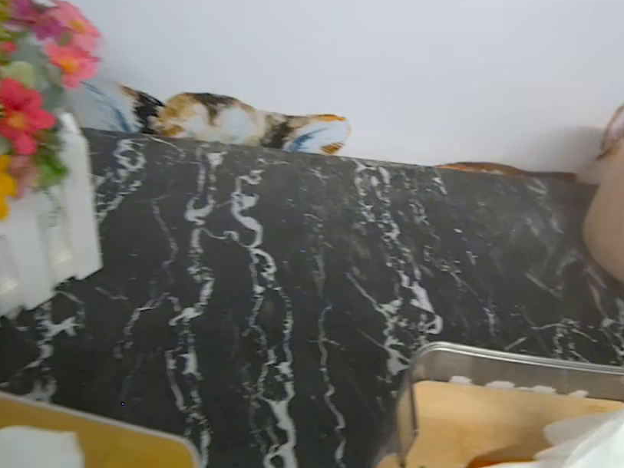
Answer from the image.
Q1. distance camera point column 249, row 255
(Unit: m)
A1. Point column 249, row 255 sits about 0.439 m away.

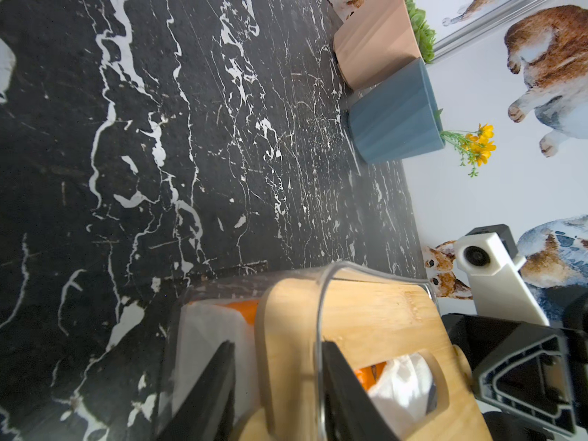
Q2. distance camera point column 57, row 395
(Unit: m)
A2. Point column 57, row 395 sits about 0.100 m away.

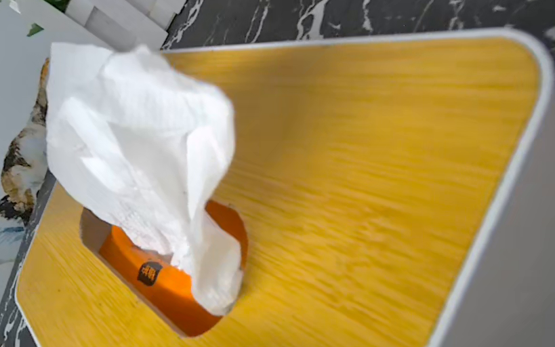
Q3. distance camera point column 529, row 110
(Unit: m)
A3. Point column 529, row 110 sits about 0.090 m away.

